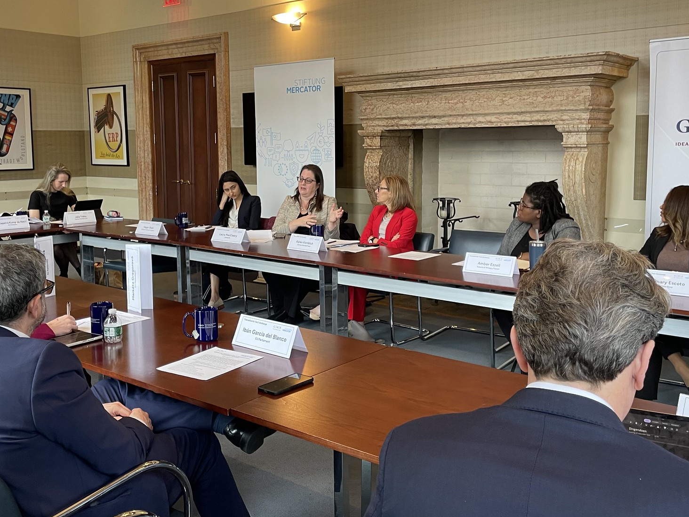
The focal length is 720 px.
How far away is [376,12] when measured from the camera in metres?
6.67

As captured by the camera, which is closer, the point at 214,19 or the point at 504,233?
the point at 504,233

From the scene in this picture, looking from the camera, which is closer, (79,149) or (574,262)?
(574,262)

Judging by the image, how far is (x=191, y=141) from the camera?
8330 millimetres

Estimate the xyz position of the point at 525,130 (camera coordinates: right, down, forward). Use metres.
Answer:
(1.55, -1.10, 6.25)

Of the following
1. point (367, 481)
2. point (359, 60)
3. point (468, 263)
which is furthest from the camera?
point (359, 60)

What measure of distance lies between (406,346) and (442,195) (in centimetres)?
231

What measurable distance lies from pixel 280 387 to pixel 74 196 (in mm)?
5509

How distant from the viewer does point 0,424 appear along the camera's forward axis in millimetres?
1568

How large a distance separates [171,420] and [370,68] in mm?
5139

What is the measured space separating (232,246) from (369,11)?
3066mm

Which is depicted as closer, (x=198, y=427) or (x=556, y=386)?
(x=556, y=386)

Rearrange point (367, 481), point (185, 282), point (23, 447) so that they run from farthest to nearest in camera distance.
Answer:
point (185, 282) → point (367, 481) → point (23, 447)

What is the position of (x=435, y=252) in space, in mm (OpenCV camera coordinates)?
(594, -41, 4808)

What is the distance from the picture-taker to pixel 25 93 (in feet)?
28.9

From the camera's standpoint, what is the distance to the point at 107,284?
6.59m

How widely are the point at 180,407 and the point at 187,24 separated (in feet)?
22.1

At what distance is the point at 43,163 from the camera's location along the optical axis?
9085 millimetres

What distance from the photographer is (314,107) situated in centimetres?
675

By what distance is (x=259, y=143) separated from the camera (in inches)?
287

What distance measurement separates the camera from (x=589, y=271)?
3.65ft

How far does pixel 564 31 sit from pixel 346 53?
2115 millimetres

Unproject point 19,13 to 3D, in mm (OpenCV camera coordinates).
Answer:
(-4026, -3025, 8609)
